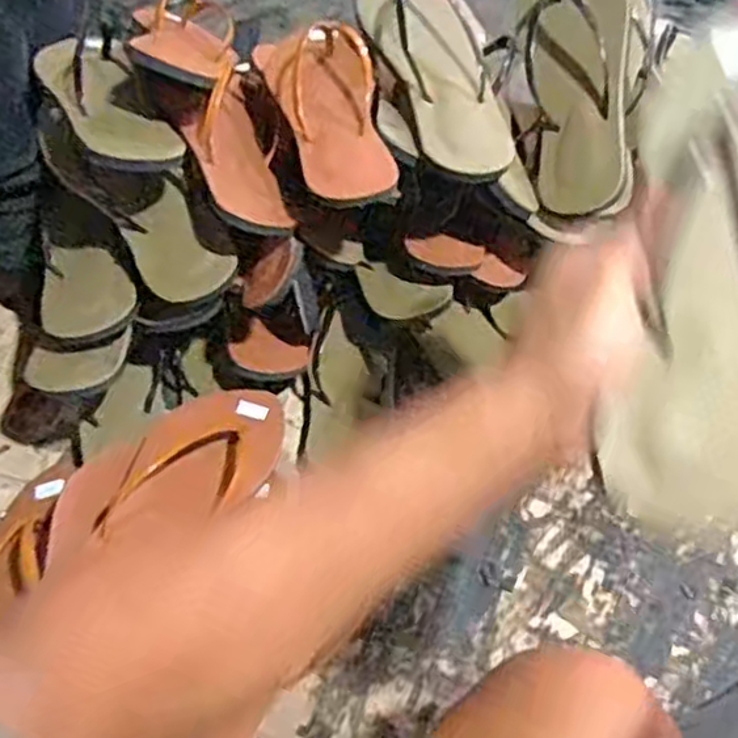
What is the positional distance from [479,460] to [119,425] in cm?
45.8

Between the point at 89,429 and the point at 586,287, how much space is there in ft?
1.642

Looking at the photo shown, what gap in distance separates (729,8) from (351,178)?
2.305 ft

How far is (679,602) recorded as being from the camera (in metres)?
0.634

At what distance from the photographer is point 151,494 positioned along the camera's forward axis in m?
0.673

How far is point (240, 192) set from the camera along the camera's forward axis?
2.168 feet

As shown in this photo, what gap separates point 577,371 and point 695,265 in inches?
2.98

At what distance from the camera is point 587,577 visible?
653mm

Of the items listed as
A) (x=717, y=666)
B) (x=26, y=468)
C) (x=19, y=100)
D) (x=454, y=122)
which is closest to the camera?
(x=717, y=666)

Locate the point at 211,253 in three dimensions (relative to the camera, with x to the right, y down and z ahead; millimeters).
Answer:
(-124, -92, 694)

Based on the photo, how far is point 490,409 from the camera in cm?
35.8

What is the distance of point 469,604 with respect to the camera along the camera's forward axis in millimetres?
655

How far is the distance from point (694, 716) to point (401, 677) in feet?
0.670

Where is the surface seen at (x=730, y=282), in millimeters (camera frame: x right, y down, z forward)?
(163, -39, 378)

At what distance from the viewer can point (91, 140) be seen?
2.094ft

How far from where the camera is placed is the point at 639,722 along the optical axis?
1.355 ft

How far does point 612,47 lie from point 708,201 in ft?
1.220

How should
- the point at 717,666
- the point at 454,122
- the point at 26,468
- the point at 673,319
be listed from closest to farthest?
the point at 673,319, the point at 717,666, the point at 454,122, the point at 26,468

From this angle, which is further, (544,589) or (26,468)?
(26,468)

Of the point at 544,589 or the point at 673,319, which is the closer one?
the point at 673,319

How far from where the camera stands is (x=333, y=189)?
0.622m

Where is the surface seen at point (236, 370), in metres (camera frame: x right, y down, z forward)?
(-0.110, 0.000, 0.733)

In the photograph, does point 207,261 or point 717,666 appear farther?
point 207,261
